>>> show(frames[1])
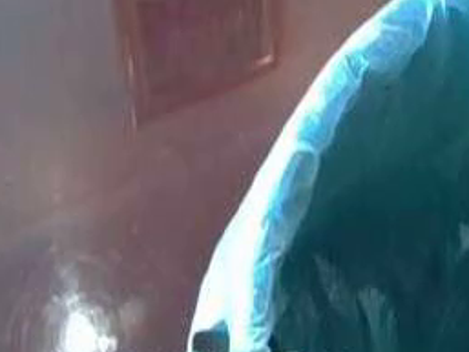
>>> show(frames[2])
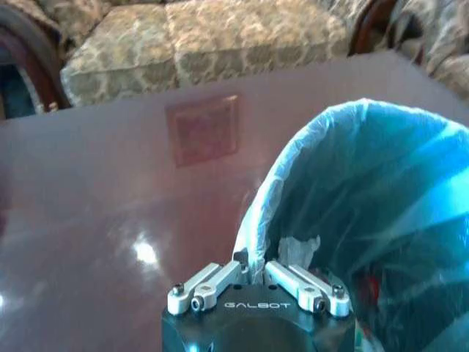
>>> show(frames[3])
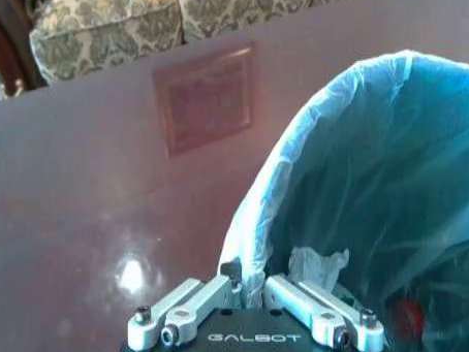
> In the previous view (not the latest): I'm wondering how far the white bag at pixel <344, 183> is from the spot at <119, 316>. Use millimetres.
428
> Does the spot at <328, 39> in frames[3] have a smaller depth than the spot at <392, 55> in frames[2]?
yes
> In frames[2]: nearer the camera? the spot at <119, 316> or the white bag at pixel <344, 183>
white bag at pixel <344, 183>
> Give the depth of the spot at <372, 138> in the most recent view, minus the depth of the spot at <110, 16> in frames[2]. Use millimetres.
-1062
